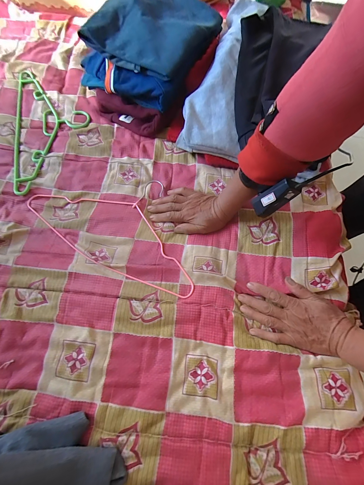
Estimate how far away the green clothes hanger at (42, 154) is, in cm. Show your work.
Edges: (24, 70), (24, 196)
Physical size ≈ 30.0 cm
Apparent size = 196 − 70 = 126 px
Focal length ≈ 220 px
Depth = focal length × physical size / apparent size = 220 × 30.0 / 126 = 52.4 cm
